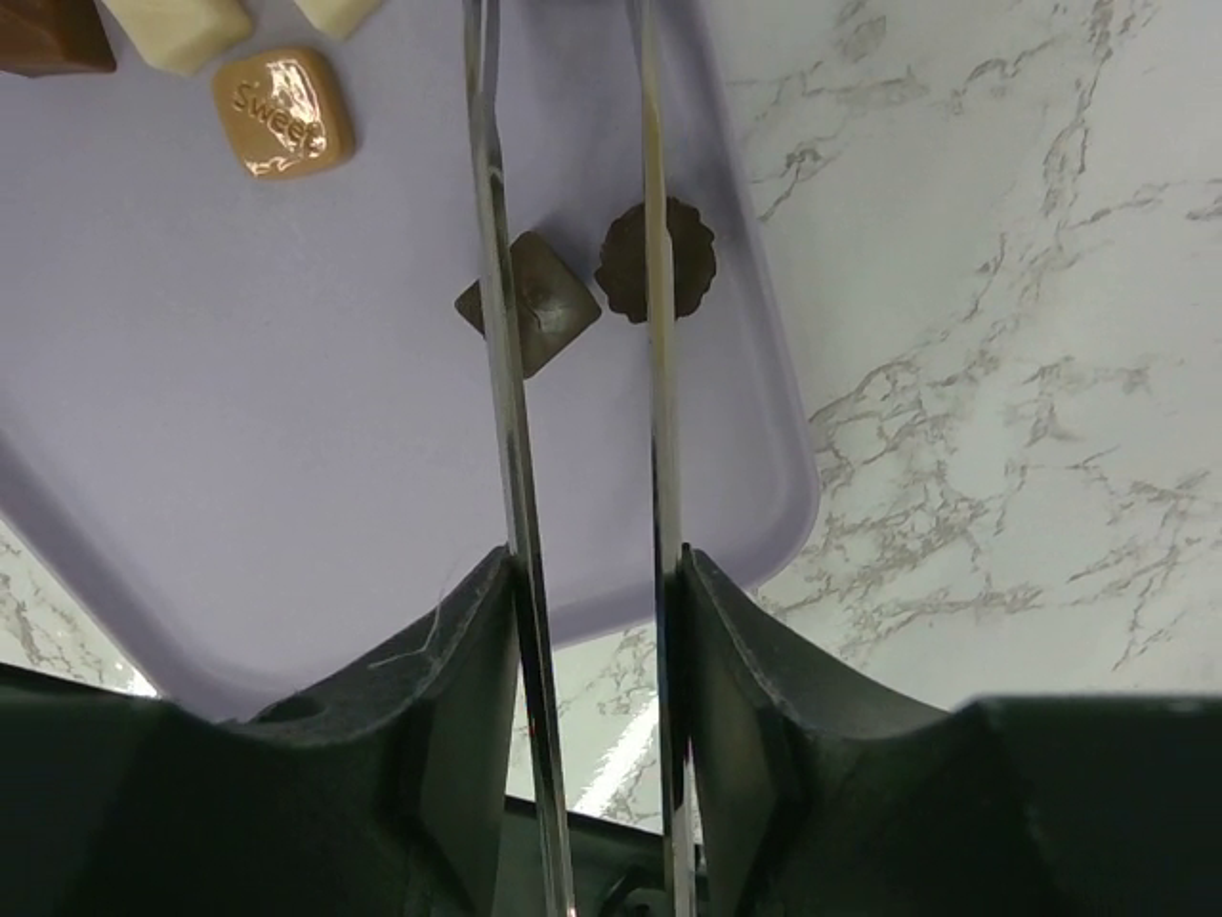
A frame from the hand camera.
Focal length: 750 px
Where would the caramel square near (277, 100) land, bottom or top, once the image is given a quarter-turn clockwise? Answer: top
Hauling the caramel square near (277, 100) over to the dark chocolate near (558, 306), which side of the caramel square near (277, 100) is the trailing side, right or left? Answer: left
